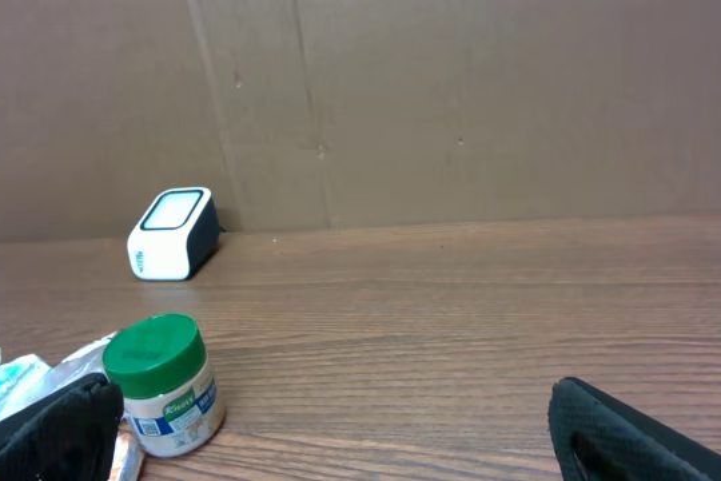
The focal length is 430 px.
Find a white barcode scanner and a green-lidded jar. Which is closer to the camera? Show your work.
White barcode scanner: pixel (174, 238), depth ≈ 54.4 cm
Green-lidded jar: pixel (155, 353), depth ≈ 29.2 cm
Compare the depths: 29.2 < 54.4
Closer: green-lidded jar
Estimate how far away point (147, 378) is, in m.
0.28
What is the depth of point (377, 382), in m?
0.35
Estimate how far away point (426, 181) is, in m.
0.59
